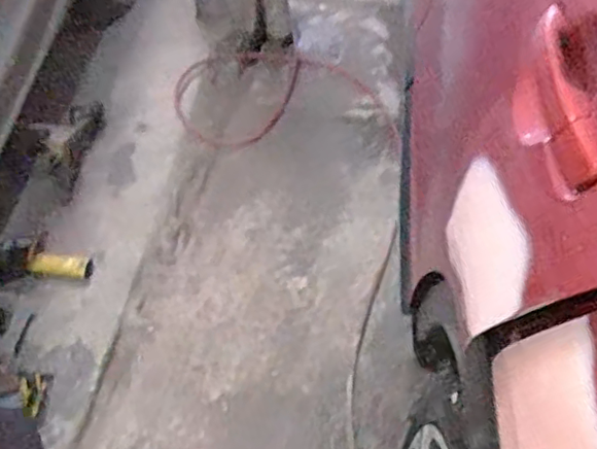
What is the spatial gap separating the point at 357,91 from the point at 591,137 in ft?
5.896

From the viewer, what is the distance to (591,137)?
0.526 meters

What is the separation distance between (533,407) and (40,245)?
1.531m

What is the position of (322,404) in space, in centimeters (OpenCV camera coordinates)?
(6.0, 44.7, 154.4)

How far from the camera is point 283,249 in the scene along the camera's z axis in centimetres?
183.0

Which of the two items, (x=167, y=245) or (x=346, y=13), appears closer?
(x=167, y=245)

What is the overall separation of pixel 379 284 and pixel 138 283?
26.80 inches

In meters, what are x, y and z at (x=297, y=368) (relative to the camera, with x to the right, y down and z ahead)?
(-0.001, 0.370, 1.595)

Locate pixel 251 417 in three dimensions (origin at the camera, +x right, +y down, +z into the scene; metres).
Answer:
(-0.116, 0.479, 1.537)

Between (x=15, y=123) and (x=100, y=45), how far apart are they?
2.645 feet

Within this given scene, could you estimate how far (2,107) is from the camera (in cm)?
174.4

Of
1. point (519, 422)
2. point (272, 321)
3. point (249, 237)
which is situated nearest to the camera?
point (519, 422)

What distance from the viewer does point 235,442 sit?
4.906 feet

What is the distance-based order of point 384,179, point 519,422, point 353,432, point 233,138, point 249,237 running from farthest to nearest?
point 233,138 > point 384,179 > point 249,237 > point 353,432 > point 519,422

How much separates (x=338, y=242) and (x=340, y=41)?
1.171 meters

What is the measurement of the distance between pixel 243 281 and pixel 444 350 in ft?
2.842

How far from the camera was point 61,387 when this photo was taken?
4.805 feet

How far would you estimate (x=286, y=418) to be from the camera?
1532mm

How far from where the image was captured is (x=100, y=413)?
4.940 feet

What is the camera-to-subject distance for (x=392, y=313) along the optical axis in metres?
1.655

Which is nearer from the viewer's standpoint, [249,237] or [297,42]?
[249,237]

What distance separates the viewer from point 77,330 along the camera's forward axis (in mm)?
1585

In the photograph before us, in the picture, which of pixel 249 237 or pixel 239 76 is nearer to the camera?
pixel 249 237
